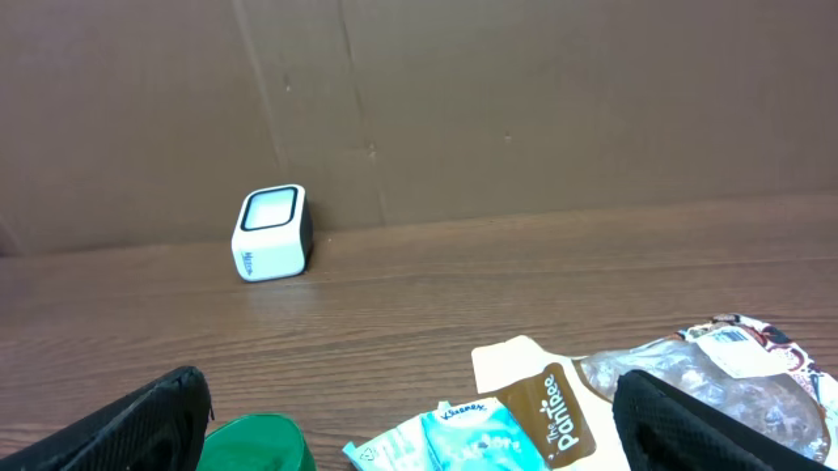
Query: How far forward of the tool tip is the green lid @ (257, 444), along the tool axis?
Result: about 78 mm
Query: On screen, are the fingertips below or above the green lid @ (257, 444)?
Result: above
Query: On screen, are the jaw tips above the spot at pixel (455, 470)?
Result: yes
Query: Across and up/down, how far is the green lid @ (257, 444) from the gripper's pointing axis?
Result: 80 mm left / 115 mm down
